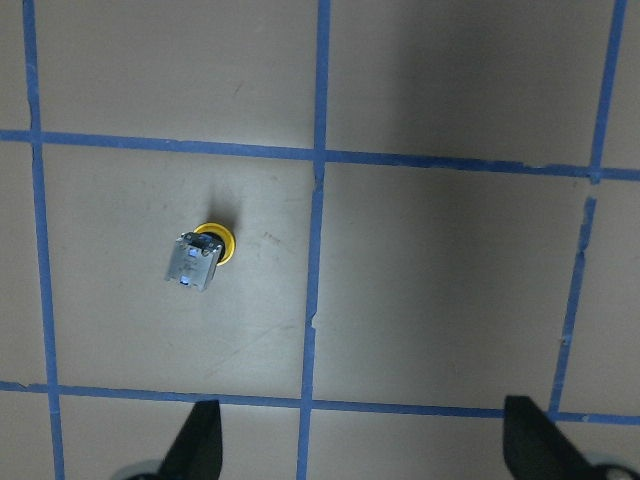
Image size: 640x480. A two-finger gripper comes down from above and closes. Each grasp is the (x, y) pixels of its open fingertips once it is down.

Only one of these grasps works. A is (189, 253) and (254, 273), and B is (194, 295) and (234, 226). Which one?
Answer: B

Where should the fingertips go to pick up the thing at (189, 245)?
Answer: [[167, 243], [232, 265]]

